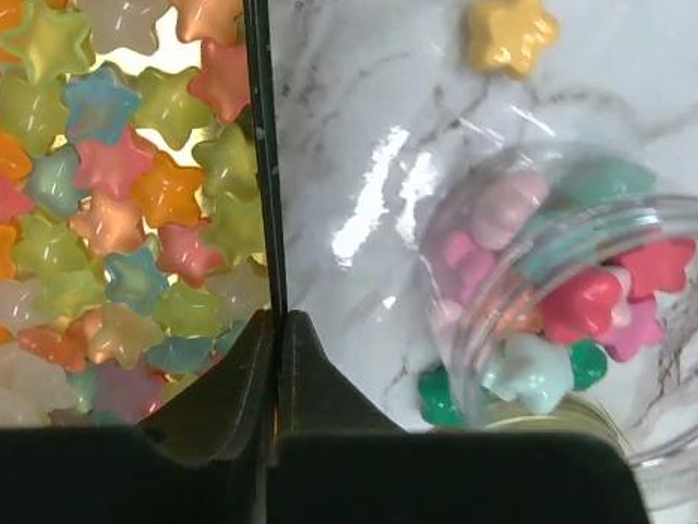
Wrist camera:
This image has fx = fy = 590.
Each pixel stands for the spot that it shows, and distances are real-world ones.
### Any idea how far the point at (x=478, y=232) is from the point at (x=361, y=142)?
0.042 m.

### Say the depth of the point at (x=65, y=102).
0.143 m.

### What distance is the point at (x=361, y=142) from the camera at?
0.169 m.

